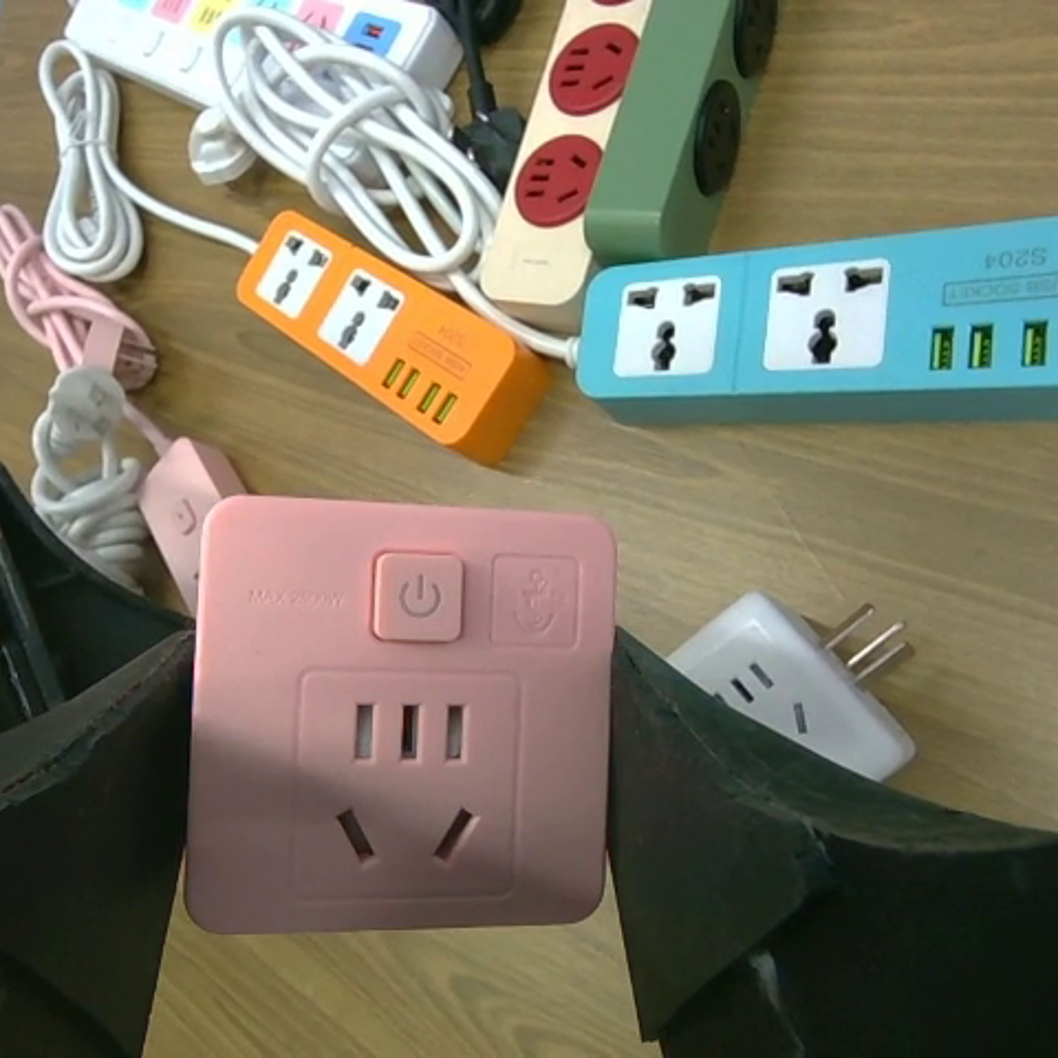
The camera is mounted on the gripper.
The real-world width of the pink square socket block near (x=404, y=706) is close to 57 millimeters.
Looking through the camera, the plug near (x=192, y=474) is about 414 millimeters away.
Between the pink square socket block near (x=404, y=706) and the white adapter near (x=761, y=660), the one that comes first in depth is the pink square socket block.
